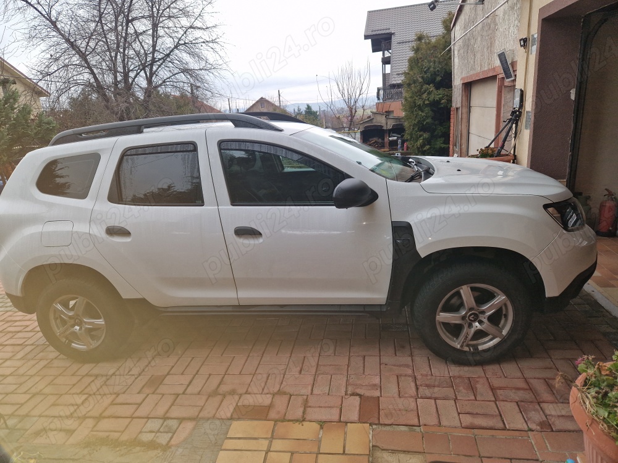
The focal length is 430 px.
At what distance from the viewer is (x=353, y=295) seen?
3.22 meters

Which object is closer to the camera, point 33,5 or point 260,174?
point 260,174

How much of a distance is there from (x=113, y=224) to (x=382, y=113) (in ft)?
62.2

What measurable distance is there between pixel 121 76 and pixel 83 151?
23.3 feet

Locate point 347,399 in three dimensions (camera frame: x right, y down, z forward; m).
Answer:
(0.26, 1.14, 2.96)

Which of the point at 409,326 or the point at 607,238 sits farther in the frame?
the point at 607,238

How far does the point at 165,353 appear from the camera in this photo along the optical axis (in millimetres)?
3777

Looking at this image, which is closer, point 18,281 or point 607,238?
point 18,281

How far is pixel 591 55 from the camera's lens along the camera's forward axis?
5.34 m

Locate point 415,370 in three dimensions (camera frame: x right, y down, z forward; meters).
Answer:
(0.78, 1.02, 3.19)

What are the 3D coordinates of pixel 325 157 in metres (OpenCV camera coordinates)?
(0.12, -0.53, 3.14)

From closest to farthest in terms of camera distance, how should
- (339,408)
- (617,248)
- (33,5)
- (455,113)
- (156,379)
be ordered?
1. (339,408)
2. (156,379)
3. (617,248)
4. (33,5)
5. (455,113)

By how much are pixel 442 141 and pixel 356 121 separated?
11840mm

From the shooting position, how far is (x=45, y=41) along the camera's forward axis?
9359 millimetres

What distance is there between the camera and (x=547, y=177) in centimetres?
339

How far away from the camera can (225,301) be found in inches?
134

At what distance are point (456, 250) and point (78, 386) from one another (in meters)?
3.06

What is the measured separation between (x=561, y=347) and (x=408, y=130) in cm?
1280

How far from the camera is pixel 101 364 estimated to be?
145 inches

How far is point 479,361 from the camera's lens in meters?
3.14

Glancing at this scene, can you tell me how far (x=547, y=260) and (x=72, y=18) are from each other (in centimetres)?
1018

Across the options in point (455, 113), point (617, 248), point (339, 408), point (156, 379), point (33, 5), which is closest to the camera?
point (339, 408)

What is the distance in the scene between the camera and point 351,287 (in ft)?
10.5
